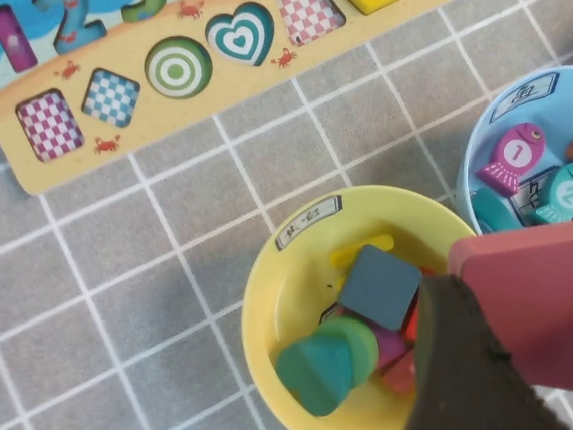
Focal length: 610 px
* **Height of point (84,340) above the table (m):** 0.000
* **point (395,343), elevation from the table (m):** 0.019
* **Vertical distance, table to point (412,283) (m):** 0.031
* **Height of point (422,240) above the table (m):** 0.023
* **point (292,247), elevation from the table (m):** 0.018
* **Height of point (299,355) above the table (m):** 0.027
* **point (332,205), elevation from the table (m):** 0.036
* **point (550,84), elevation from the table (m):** 0.035
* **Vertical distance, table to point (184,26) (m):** 0.000
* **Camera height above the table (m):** 0.313
